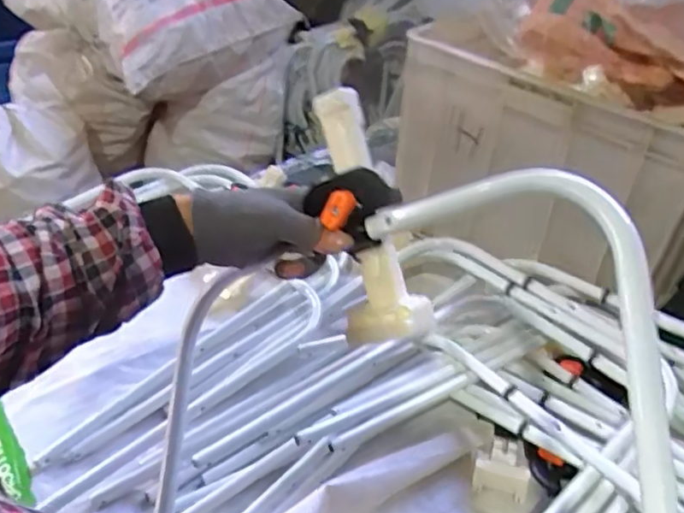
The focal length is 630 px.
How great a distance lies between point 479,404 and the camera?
0.752 metres

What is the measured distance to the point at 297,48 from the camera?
5.922 ft

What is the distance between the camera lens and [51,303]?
16.47 inches

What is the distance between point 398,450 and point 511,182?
0.409 meters

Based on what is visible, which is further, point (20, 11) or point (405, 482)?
point (20, 11)

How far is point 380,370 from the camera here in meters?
0.798

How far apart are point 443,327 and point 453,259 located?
11.2 centimetres

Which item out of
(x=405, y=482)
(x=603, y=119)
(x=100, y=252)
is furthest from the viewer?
(x=603, y=119)

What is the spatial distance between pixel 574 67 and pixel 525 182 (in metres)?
0.683

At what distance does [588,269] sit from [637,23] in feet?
1.134

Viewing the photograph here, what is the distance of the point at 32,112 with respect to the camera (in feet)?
4.864

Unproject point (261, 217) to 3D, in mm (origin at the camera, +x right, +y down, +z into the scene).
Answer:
(-60, -28, 470)

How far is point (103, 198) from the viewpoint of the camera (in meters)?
0.479

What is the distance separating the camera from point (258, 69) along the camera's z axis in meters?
1.681

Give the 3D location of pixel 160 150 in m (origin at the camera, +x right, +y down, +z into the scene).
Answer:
(-0.487, -0.278, 1.719)

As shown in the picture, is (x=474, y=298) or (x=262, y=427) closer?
(x=262, y=427)

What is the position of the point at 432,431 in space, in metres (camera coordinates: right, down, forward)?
(0.113, 0.220, 0.777)

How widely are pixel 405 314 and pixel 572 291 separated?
502 millimetres

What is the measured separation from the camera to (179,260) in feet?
1.598

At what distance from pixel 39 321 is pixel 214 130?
4.316 ft

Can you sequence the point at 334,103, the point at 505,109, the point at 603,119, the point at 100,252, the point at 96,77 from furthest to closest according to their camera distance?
the point at 96,77
the point at 505,109
the point at 603,119
the point at 334,103
the point at 100,252

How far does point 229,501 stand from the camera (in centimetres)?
67.8

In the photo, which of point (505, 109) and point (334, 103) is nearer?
point (334, 103)
